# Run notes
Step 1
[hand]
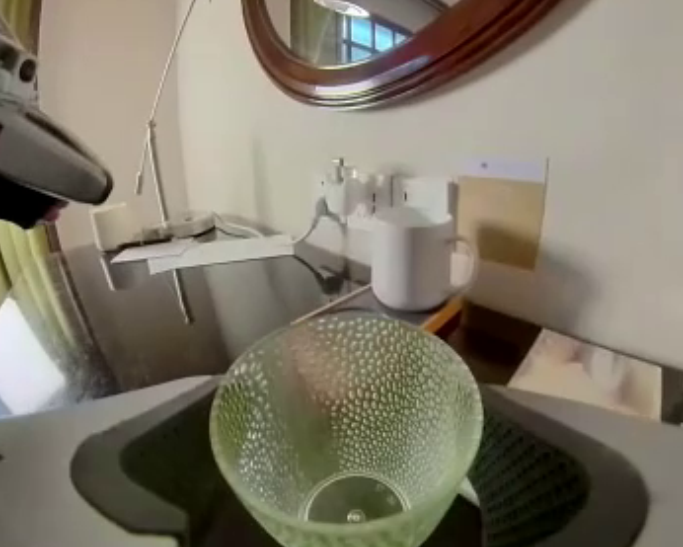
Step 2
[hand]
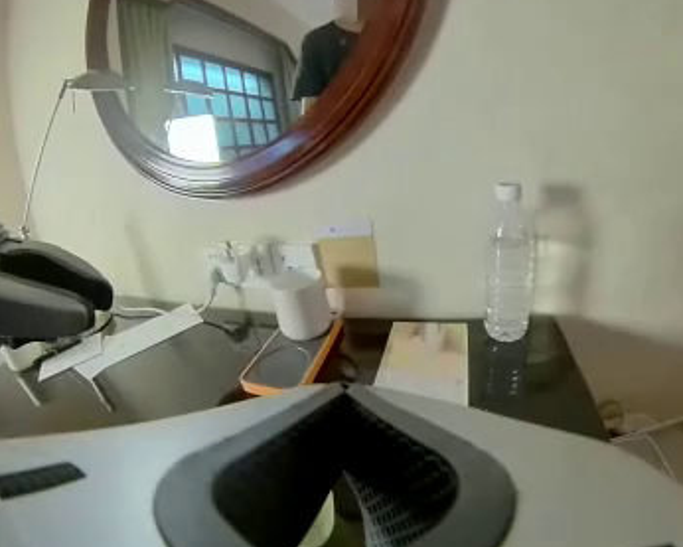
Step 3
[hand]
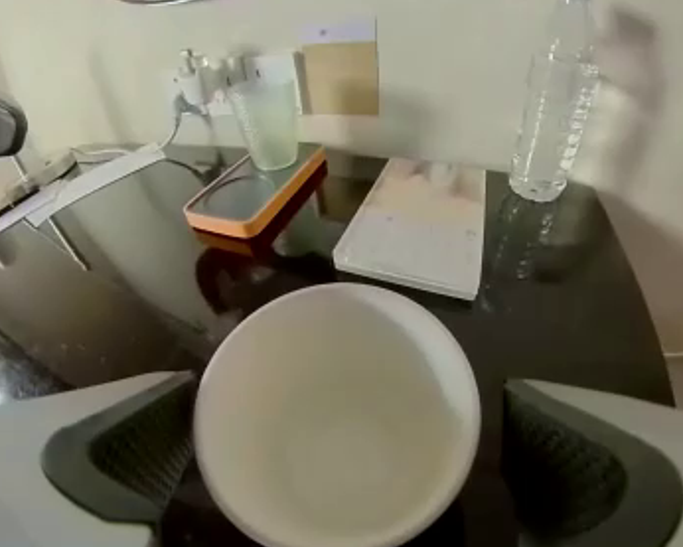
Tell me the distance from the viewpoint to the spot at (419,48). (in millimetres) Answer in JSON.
{"estimate_mm": 270}

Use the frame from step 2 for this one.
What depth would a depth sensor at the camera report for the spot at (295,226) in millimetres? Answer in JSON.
{"estimate_mm": 509}

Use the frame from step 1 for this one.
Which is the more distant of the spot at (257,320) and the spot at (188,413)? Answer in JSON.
{"estimate": "spot at (257,320)"}

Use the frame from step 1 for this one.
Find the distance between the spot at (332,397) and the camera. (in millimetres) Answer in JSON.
{"estimate_mm": 101}

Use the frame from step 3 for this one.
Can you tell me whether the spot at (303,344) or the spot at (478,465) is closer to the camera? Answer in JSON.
{"estimate": "spot at (303,344)"}

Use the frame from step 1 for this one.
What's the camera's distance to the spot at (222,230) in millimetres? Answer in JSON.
{"estimate_mm": 693}

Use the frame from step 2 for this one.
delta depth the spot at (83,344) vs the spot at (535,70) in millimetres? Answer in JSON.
{"estimate_mm": 253}

